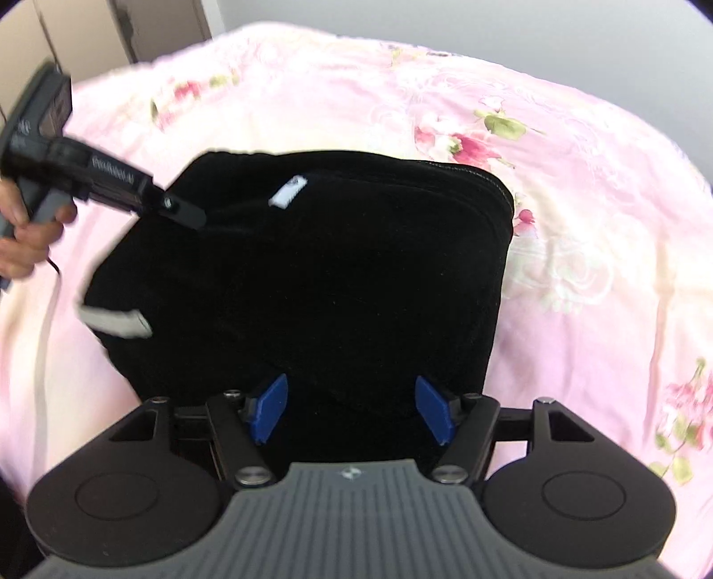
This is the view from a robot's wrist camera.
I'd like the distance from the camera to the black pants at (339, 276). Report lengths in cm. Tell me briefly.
About 19.2 centimeters.
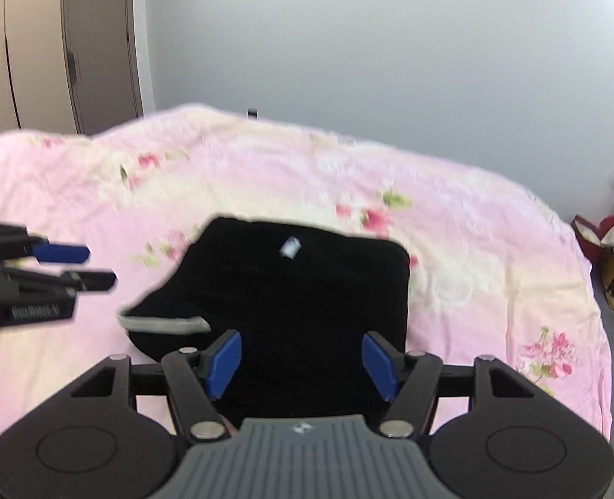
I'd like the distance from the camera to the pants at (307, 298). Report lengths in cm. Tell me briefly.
About 33.4 centimeters.
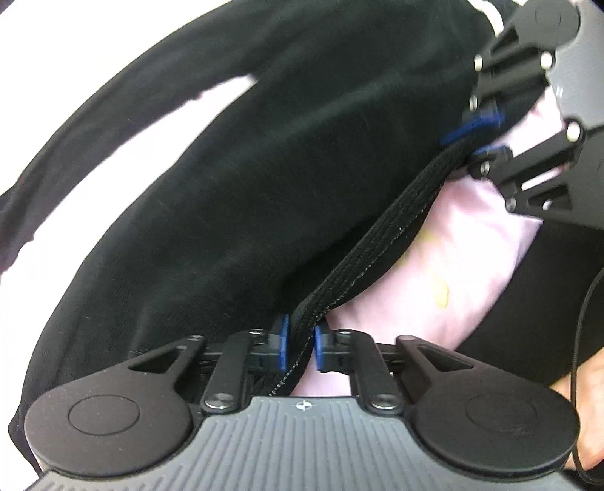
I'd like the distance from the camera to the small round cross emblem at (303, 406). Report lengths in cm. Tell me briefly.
About 6.1 centimeters.
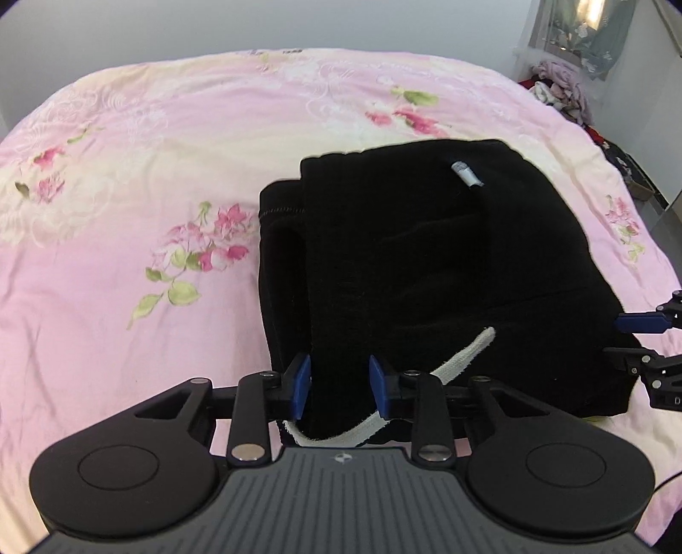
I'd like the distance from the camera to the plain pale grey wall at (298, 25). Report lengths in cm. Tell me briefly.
About 121.6 centimeters.
